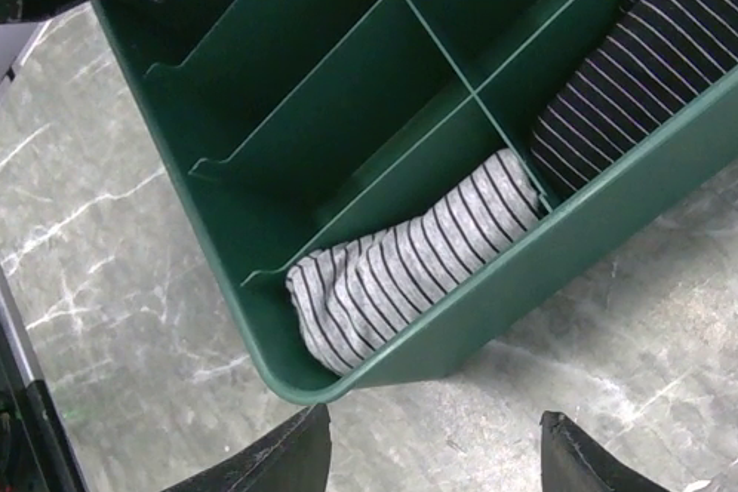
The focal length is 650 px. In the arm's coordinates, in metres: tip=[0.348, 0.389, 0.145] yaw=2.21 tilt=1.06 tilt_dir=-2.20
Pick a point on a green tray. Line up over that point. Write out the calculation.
Green tray: pixel (328, 100)
Where the gripper would land: (593, 420)
Gap right in the image ≈ -0.098 m
Gap up in the image ≈ 0.138 m
Image right, in the arm's axes = (cos(yaw), sin(yaw)) = (cos(2.21), sin(2.21)) = (-0.597, 0.803)
Image up, in the arm's axes = (-sin(yaw), cos(yaw)) = (-0.803, -0.597)
Move = gap right × image right + gap up × image up = -0.098 × (-0.597, 0.803) + 0.138 × (-0.803, -0.597) = (-0.052, -0.161) m
New position = tip + move = (0.348, 0.389) + (-0.052, -0.161) = (0.296, 0.228) m
Length of the move = √((-0.052)² + (-0.161)²) = 0.169 m
Lined up already (within 0.02 m)? 0.169 ≥ 0.02, so no
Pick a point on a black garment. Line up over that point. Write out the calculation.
Black garment: pixel (691, 33)
Where the gripper would land: (593, 420)
Gap right in the image ≈ 0.052 m
Gap up in the image ≈ 0.125 m
Image right, in the arm's axes = (cos(yaw), sin(yaw)) = (cos(2.21), sin(2.21)) = (-0.597, 0.803)
Image up, in the arm's axes = (-sin(yaw), cos(yaw)) = (-0.803, -0.597)
Move = gap right × image right + gap up × image up = 0.052 × (-0.597, 0.803) + 0.125 × (-0.803, -0.597) = (-0.131, -0.033) m
New position = tip + move = (0.348, 0.389) + (-0.131, -0.033) = (0.217, 0.356) m
Length of the move = √((-0.131)² + (-0.033)²) = 0.135 m
Lined up already (within 0.02 m)? 0.135 ≥ 0.02, so no
